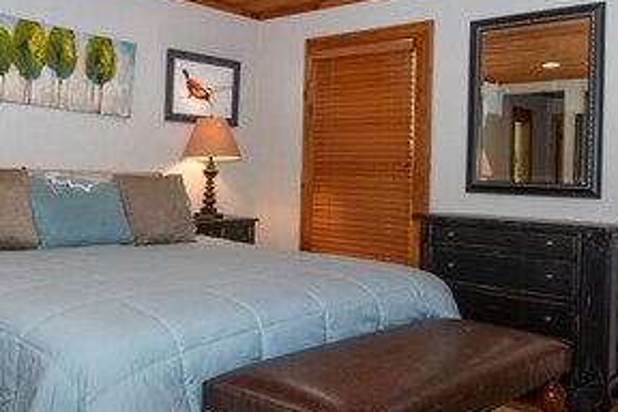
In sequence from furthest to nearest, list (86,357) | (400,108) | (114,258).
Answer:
(400,108), (114,258), (86,357)

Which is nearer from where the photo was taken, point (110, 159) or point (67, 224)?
point (67, 224)

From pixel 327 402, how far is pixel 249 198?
3.71 meters

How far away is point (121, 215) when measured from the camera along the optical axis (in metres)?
3.32

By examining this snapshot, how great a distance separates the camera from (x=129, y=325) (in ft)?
5.59

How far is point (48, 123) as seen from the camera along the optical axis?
12.4ft

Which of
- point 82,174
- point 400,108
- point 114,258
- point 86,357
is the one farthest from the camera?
point 400,108

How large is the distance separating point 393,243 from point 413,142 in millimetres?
683

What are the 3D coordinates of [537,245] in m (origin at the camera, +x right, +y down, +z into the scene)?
(1.13, 0.19, 3.51)

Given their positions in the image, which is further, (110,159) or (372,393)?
(110,159)

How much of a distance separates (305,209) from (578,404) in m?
2.26

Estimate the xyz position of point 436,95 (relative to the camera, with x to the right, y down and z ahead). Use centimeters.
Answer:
(80, -72, 431)

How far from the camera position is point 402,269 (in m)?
2.82

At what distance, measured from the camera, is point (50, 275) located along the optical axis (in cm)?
221

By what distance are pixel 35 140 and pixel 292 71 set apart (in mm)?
2089

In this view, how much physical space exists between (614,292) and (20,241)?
2.86 metres

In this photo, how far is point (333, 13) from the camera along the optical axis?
4.81 metres

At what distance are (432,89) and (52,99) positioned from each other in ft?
7.81

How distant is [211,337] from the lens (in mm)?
1843

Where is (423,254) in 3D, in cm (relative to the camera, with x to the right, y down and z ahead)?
(64, 26, 391)

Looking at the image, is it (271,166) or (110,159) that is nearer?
(110,159)

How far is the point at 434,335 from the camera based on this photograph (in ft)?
7.42

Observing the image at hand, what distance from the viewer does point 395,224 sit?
451 cm
